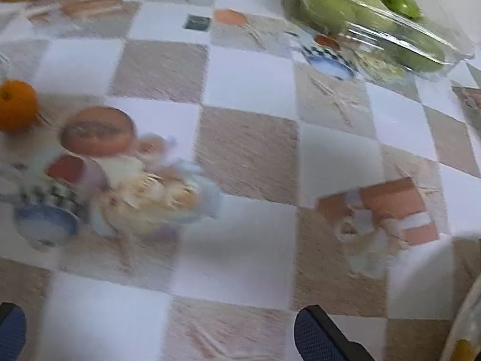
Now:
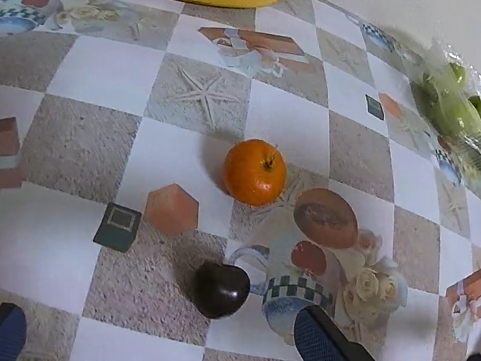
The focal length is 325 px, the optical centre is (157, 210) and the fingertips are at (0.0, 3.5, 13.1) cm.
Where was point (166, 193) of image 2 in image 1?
out of view
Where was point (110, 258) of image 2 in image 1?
out of view
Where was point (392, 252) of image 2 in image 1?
[193, 154]
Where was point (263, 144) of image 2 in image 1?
[13, 82]
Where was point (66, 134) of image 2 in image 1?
out of view
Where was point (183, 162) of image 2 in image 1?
out of view
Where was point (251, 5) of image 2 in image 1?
out of view
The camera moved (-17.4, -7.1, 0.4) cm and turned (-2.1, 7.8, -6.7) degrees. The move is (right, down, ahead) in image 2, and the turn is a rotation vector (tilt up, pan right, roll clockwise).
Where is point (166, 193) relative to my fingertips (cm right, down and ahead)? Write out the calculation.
In image 1: out of view, so can't triangulate
Estimated depth ≈ 18.5 cm
Right of the camera = (x - centre x) × depth / focal length = (166 - 157) × 18.5 / 325 = 0.5 cm
Down from the camera = (y - centre y) × depth / focal length = (193 - 210) × 18.5 / 325 = -1.0 cm
Offset = (right, down, depth) - fingertips = (0.5, -1.0, 18.5) - (0.0, 3.5, 13.1) = (0.5, -4.5, 5.4) cm
Would closing now pinch that exact spot? no
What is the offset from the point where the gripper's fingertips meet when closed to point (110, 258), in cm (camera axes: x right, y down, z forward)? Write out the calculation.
In image 1: out of view, so can't triangulate
Estimated depth ≈ 16.9 cm
Right of the camera = (x - centre x) × depth / focal length = (110 - 157) × 16.9 / 325 = -2.4 cm
Down from the camera = (y - centre y) × depth / focal length = (258 - 210) × 16.9 / 325 = 2.5 cm
Offset = (right, down, depth) - fingertips = (-2.4, 2.5, 16.9) - (0.0, 3.5, 13.1) = (-2.4, -1.0, 3.8) cm
Would closing now pinch that exact spot? no
